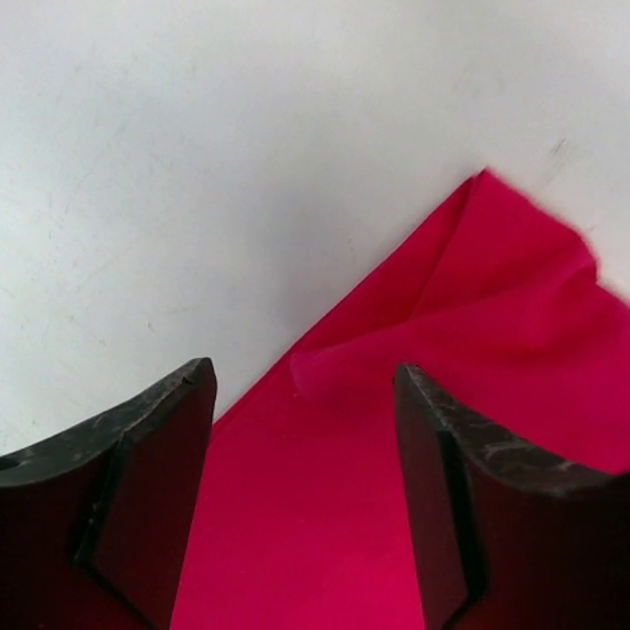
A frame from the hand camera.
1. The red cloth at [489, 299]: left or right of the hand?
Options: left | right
right
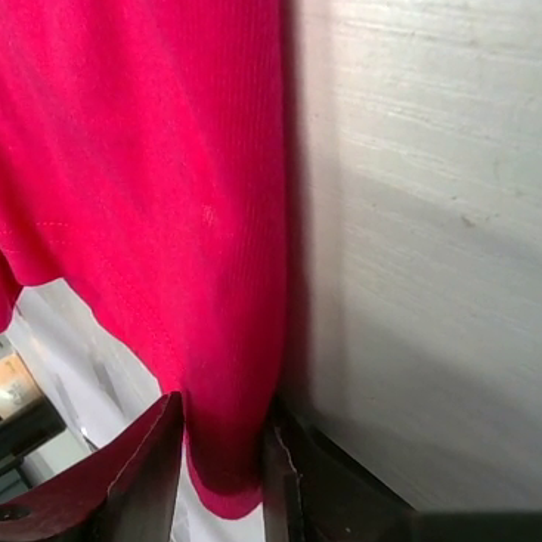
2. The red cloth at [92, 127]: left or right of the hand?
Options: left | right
left
